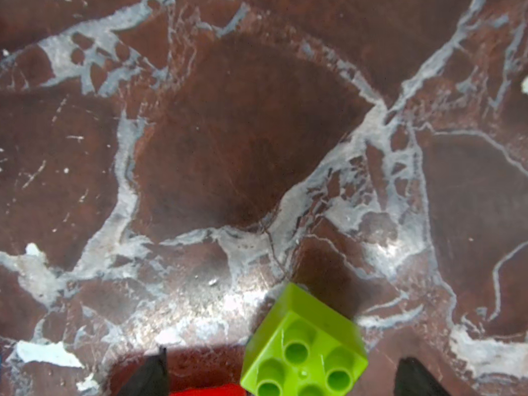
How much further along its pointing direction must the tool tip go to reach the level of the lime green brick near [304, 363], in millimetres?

about 10 mm

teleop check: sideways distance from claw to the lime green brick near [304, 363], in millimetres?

8 mm to the right

